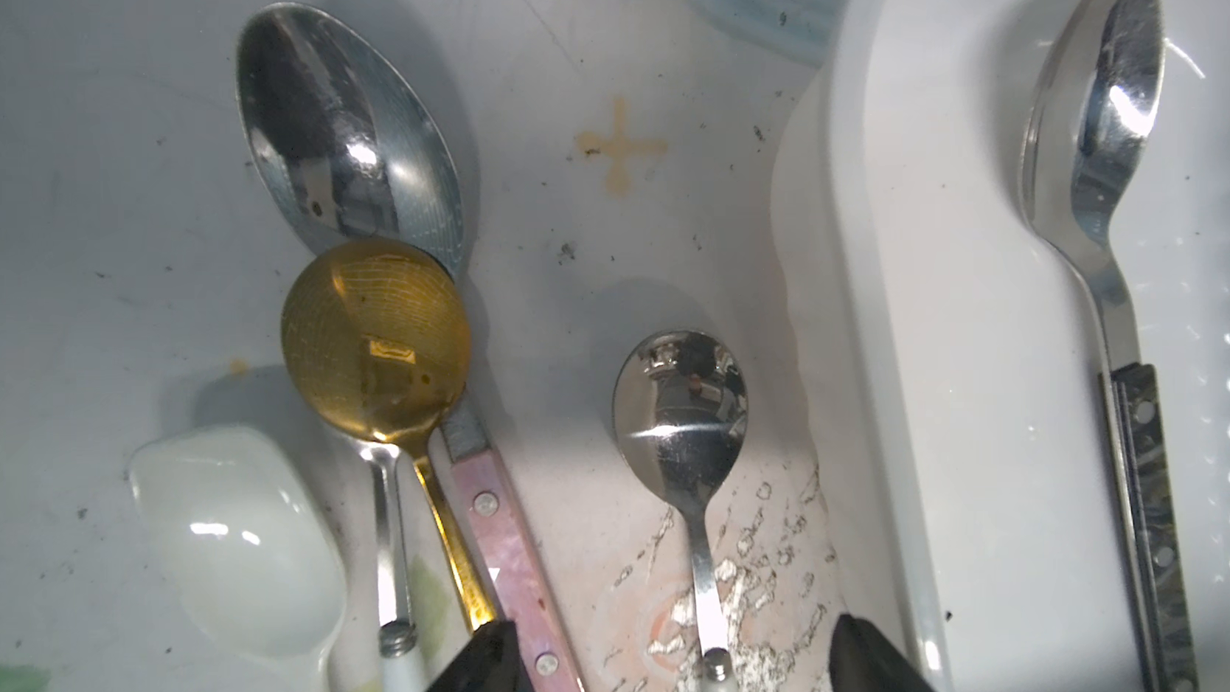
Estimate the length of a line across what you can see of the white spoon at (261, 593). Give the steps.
Physical size: about 3.8 cm
Endpoints: (196, 626), (340, 554)
Size in pixels = sqrt((340 - 196)^2 + (626 - 554)^2) = 161 px
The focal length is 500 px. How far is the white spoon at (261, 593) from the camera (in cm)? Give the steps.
Depth = focal length * physical size / size in pixels = 500 * 3.8 / 161 = 11.8 cm
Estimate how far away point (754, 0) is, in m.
0.13
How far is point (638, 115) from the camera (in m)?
0.13
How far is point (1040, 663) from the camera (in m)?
0.16
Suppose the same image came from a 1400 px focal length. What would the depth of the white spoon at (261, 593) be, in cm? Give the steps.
Depth = focal length * physical size / size in pixels = 1400 * 3.8 / 161 = 33.0 cm
